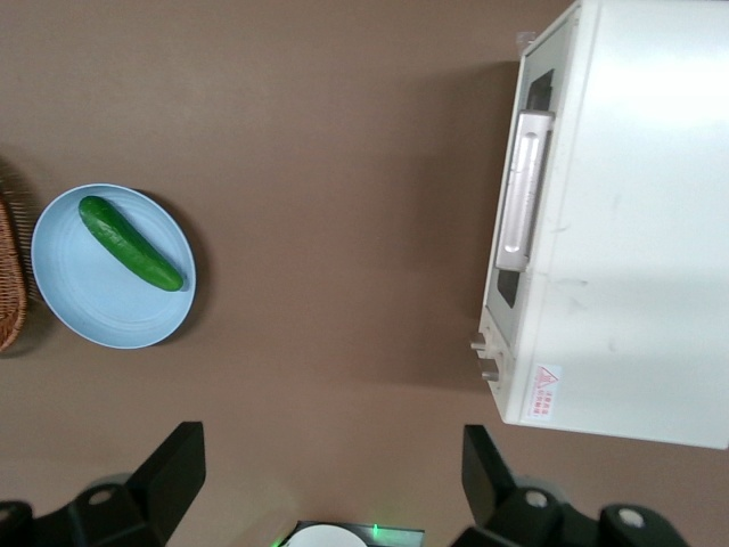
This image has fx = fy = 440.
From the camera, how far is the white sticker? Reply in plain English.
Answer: The white sticker sits about 385 mm away.
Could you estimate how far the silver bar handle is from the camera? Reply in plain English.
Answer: Roughly 353 mm from the viewpoint.
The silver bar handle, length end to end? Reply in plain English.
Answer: My estimate is 131 mm.
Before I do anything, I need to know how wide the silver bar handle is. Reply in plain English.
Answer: About 26 mm across.
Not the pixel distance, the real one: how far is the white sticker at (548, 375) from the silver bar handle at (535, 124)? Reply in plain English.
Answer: Straight line: 214 mm.
